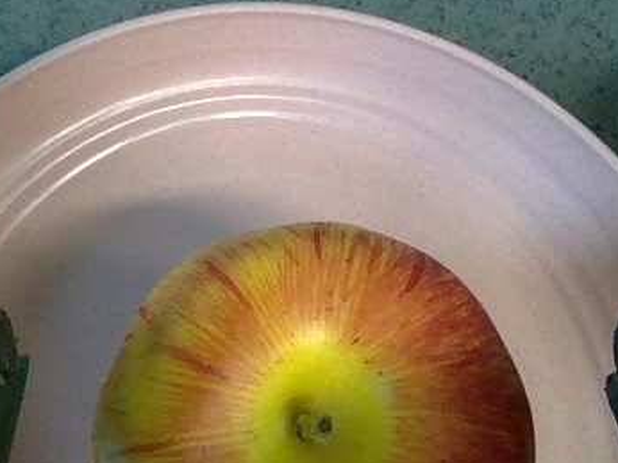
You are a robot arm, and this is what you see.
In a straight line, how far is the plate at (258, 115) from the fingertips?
3.9 in
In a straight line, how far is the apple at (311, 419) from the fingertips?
0.6 in
